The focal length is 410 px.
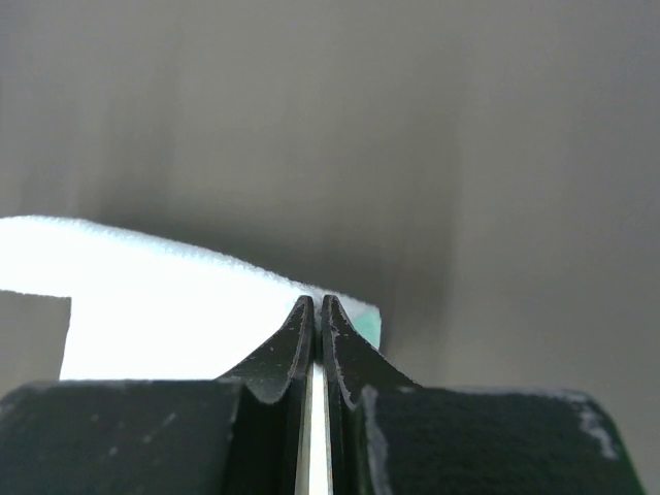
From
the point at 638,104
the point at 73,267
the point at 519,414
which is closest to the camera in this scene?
the point at 519,414

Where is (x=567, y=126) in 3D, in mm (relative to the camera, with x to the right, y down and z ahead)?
(114, -60, 192)

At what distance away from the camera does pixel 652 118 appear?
7.06 inches

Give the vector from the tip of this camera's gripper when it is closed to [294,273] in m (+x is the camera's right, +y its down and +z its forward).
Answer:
(-0.017, -0.007, 0.091)

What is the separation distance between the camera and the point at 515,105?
20.2 centimetres

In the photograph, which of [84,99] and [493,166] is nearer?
[493,166]

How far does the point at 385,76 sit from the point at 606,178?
0.412 ft

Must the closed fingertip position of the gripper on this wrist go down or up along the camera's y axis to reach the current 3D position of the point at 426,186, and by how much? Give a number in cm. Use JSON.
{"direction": "up", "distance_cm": 5.5}

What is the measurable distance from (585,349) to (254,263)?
181mm

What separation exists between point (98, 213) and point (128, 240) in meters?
0.131

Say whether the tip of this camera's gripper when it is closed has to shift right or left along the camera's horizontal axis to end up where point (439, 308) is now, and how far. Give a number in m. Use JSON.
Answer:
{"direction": "right", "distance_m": 0.060}

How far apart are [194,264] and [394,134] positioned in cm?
12.7

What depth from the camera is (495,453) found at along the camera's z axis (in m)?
0.031

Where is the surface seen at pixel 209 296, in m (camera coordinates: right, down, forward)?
(-0.055, 0.021, 0.184)

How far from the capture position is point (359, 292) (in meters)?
0.224

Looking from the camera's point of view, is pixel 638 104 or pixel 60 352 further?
pixel 60 352

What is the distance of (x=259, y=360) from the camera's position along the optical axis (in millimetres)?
87

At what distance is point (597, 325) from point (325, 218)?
145 mm

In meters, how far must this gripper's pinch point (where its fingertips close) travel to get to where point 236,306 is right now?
0.048

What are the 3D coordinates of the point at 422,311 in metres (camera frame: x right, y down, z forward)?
(0.048, 0.032, 0.209)

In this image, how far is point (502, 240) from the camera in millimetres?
198

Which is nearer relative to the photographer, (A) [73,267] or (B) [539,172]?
(B) [539,172]

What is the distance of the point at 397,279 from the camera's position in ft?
0.709

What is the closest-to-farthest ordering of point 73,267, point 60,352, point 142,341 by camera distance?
point 73,267 → point 142,341 → point 60,352

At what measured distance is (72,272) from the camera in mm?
218

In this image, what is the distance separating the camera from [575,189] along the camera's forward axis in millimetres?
188

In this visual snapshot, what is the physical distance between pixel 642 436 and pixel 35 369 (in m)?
0.401
